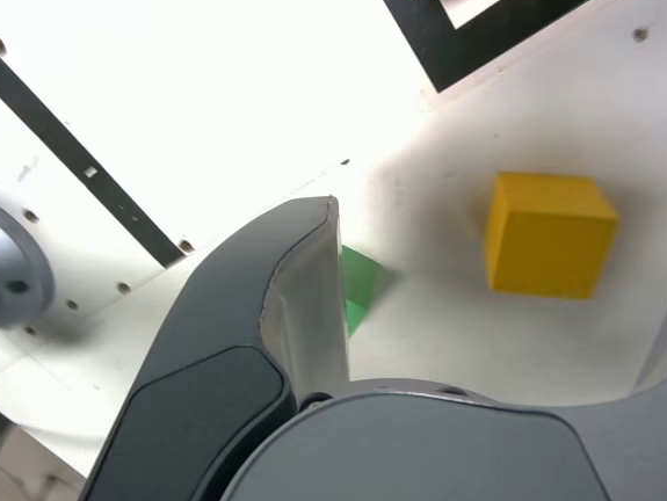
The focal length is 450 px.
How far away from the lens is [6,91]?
0.23 metres

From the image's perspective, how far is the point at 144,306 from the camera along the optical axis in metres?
0.30

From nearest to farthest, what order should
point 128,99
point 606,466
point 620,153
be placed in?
point 606,466, point 620,153, point 128,99

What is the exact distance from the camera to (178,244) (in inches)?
10.47

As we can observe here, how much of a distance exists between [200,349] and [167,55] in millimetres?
177

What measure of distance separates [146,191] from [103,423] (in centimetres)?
25.0

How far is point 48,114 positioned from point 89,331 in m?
0.16

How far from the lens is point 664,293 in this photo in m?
0.22

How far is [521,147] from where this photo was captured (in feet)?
0.65

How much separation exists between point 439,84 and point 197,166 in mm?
127

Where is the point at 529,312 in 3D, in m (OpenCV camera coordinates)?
(0.105, 0.033, 0.243)

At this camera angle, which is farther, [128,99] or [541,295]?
[128,99]

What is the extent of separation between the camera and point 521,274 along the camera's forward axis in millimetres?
186

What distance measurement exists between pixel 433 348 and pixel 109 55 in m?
0.23

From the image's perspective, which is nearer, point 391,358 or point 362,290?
point 362,290

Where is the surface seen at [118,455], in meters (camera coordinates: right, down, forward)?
(-0.030, 0.028, 0.063)

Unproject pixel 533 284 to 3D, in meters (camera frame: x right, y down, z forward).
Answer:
(0.083, 0.014, 0.187)

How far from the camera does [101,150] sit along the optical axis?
24.2 cm

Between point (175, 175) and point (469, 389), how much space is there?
214 millimetres

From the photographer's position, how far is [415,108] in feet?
0.65

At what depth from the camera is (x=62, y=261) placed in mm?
293

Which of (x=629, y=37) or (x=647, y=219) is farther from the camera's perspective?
(x=647, y=219)

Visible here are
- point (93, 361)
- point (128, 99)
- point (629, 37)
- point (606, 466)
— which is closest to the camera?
point (606, 466)
